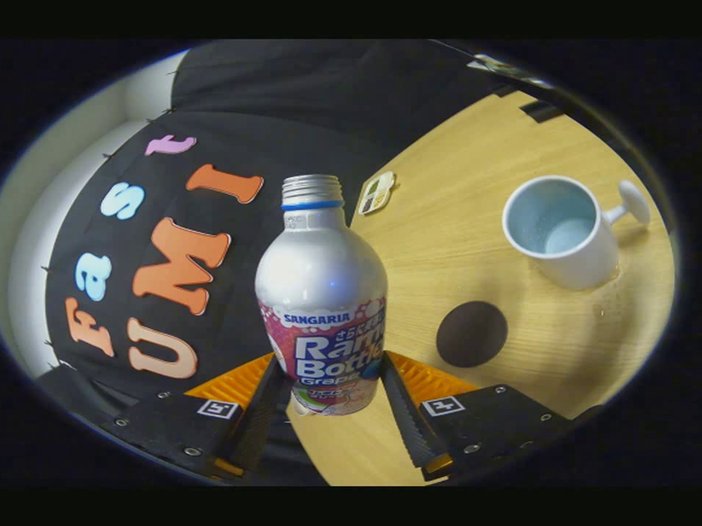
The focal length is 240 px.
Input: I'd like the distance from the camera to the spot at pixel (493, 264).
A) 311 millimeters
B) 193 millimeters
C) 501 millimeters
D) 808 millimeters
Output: B) 193 millimeters
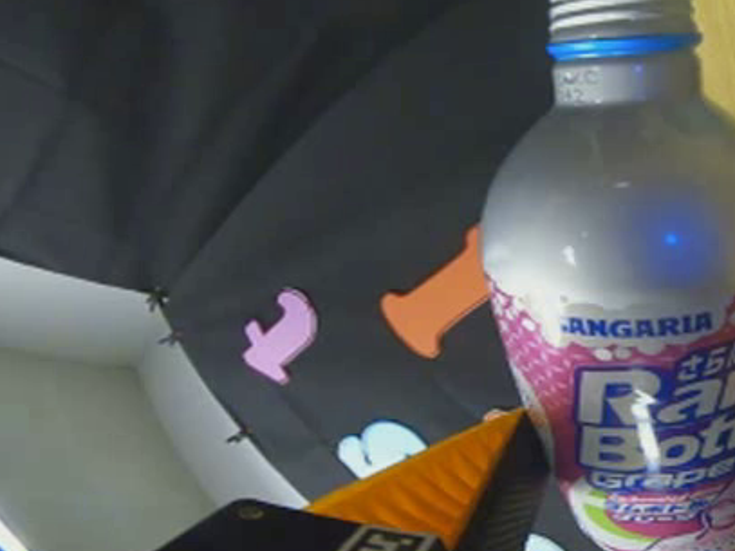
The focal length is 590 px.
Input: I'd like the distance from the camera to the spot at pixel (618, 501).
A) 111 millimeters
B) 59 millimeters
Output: A) 111 millimeters
